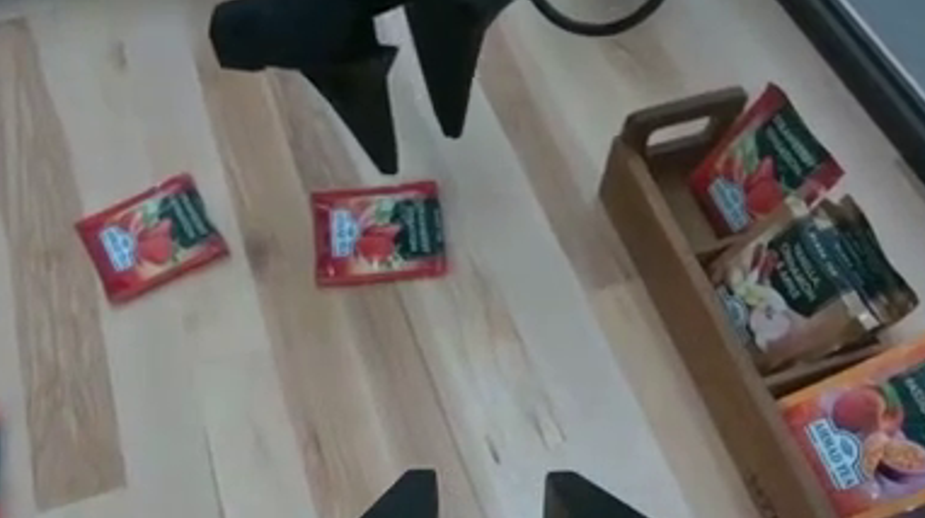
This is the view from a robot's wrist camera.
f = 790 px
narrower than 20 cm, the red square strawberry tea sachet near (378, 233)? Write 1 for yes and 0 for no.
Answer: 1
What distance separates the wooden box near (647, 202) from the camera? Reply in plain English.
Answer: The wooden box near (647, 202) sits 41 cm from the camera.
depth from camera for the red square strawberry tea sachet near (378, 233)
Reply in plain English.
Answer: Relative to the camera, the red square strawberry tea sachet near (378, 233) sits at a depth of 46 cm.
